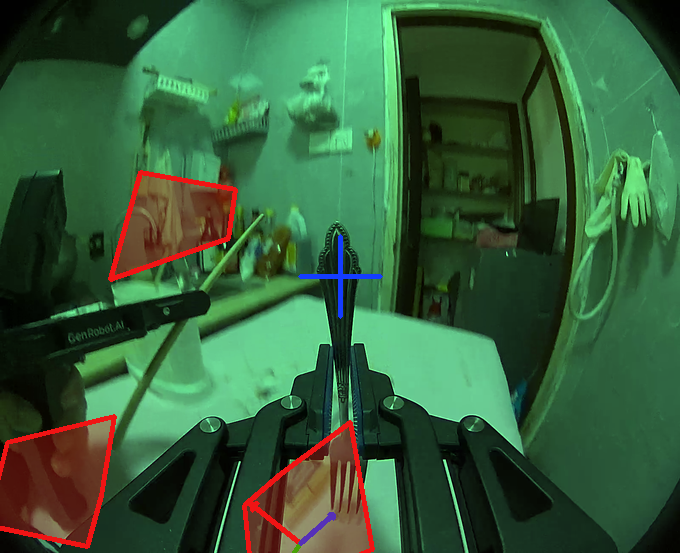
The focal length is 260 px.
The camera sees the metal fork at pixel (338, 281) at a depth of 11.4 centimeters.
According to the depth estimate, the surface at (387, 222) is 85.8 centimeters from the camera.
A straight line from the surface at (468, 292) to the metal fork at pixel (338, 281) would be 133.2 centimeters long.
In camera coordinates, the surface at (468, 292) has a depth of 125.4 centimeters.
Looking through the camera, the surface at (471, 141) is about 170.2 centimeters away.
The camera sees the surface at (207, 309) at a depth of 17.0 centimeters.
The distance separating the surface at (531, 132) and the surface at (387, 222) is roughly 160.3 centimeters.
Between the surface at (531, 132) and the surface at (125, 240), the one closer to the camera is the surface at (125, 240).
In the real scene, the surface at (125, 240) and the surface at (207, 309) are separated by 84.9 centimeters, point to point.
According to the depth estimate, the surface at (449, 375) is 33.6 centimeters from the camera.
